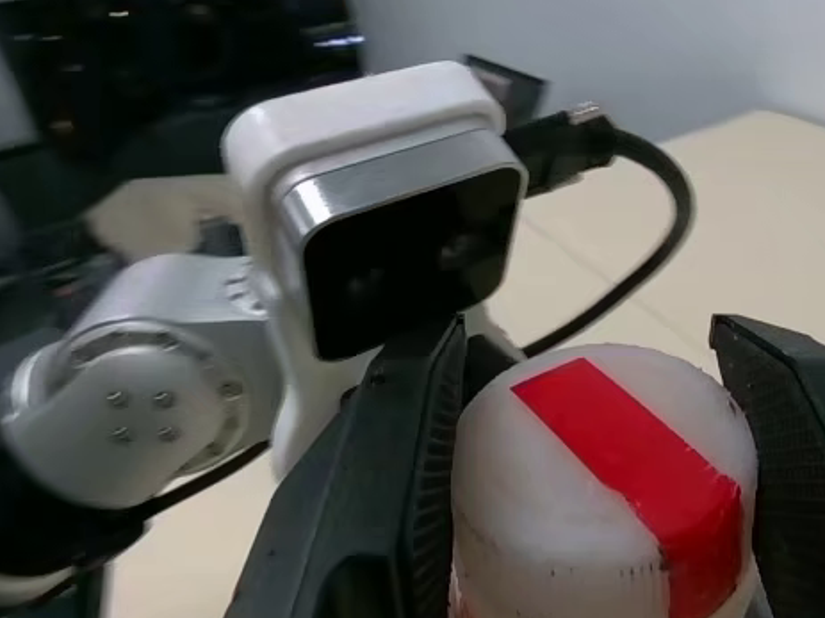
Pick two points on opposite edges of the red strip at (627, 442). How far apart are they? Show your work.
Actual size ≈ 3.3 cm
Opposite edges: (573, 360), (727, 593)
Size in the image = √((727 - 573)² + (593 - 360)²) = 279 px
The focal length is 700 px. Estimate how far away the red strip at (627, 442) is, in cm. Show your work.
Distance = focal length × actual size / size in the image = 700 × 3.3 / 279 = 8.3 cm
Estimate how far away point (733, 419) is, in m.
0.09
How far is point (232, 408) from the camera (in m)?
0.21
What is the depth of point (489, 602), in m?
0.08
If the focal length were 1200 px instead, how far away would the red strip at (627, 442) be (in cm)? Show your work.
Distance = focal length × actual size / size in the image = 1200 × 3.3 / 279 = 14.2 cm
